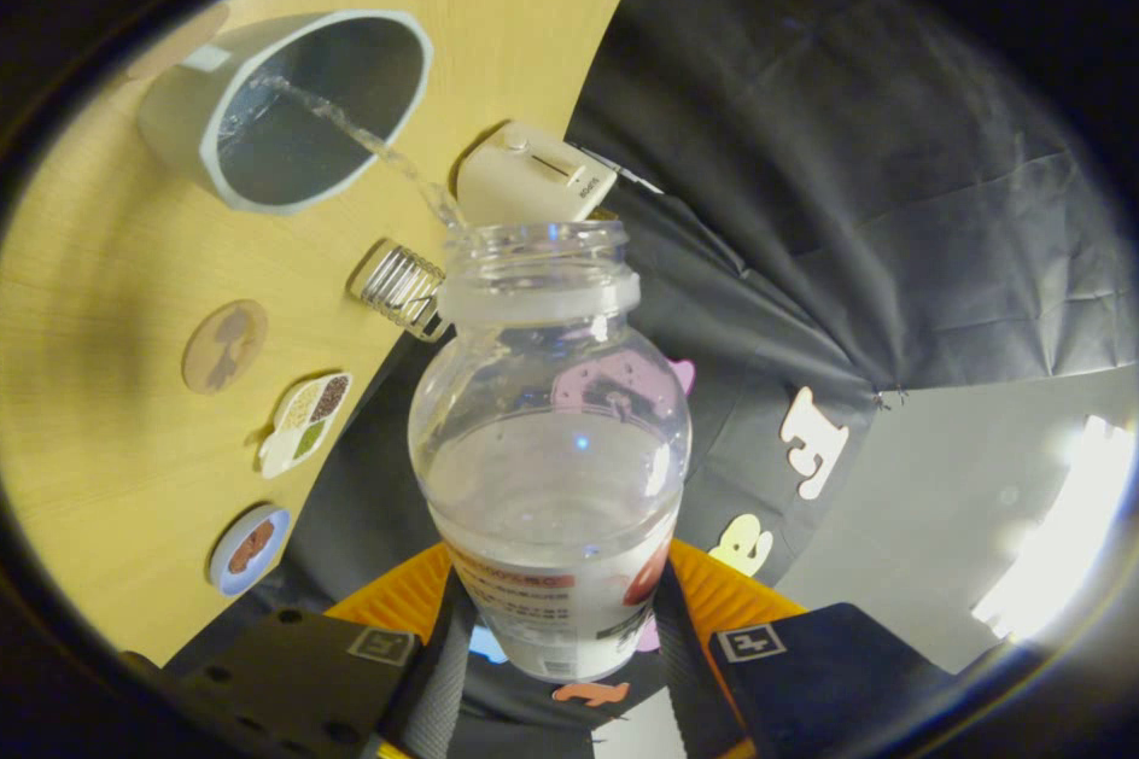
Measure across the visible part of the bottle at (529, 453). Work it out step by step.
Actual size: about 6.4 cm
Edge pixels: (411, 459), (689, 446)
Apparent size = sqrt((689 - 411)^2 + (459 - 446)^2) = 278 px
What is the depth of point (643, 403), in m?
0.081
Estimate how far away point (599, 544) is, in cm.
7.7
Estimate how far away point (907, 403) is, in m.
1.095
